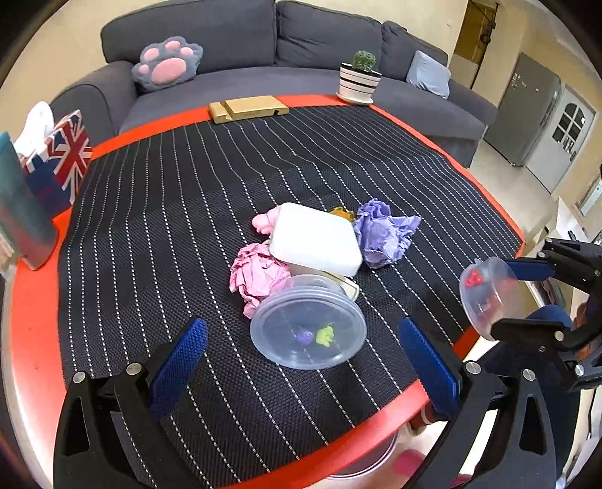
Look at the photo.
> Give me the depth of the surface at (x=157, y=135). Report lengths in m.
0.28 m
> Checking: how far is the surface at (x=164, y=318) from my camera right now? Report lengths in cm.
14 cm
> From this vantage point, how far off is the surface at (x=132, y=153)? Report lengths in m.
0.25 m
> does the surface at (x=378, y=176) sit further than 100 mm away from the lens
yes
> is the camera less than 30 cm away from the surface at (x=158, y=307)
yes
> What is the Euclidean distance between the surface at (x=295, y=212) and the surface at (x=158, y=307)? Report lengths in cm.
12 cm
